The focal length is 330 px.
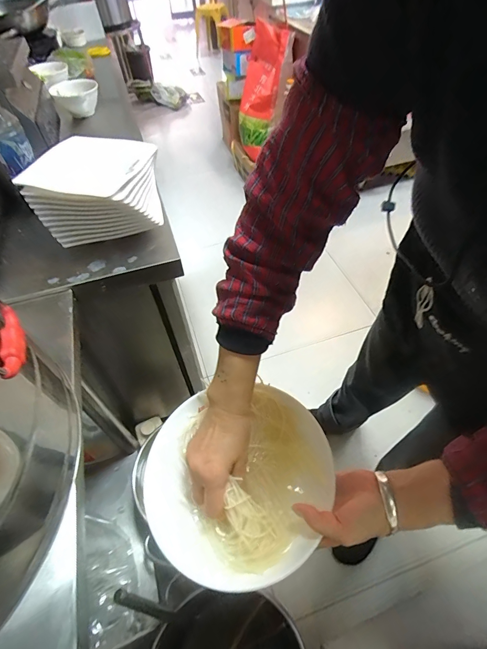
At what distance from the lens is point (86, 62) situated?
1324 mm

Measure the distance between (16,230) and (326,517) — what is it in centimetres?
78.9

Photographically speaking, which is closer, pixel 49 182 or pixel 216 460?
pixel 216 460

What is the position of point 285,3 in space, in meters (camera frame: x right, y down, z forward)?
(0.234, -1.772, 1.841)

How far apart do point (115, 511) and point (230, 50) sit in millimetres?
2611

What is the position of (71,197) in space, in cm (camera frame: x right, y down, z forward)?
(-29.1, -21.5, 56.6)

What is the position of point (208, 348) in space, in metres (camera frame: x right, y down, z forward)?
(-0.197, 0.132, 1.867)

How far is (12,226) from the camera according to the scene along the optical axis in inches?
28.59

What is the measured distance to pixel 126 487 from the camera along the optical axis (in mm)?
972

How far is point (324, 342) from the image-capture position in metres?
1.457

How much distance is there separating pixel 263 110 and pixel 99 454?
6.845 feet

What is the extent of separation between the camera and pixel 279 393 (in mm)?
465

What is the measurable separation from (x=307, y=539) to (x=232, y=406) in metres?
0.164

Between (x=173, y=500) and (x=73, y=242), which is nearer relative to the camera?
(x=173, y=500)

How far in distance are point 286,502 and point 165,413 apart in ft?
2.625

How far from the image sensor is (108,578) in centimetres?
82.0

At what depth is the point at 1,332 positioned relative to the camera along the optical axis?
328mm

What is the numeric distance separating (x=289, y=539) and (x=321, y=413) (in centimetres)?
82.4

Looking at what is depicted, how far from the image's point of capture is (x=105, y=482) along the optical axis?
0.958 metres

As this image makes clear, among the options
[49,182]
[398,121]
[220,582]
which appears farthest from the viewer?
[49,182]

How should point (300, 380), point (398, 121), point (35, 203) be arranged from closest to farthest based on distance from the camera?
point (398, 121), point (35, 203), point (300, 380)

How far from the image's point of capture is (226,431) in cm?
39.4

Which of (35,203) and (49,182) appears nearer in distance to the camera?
(35,203)
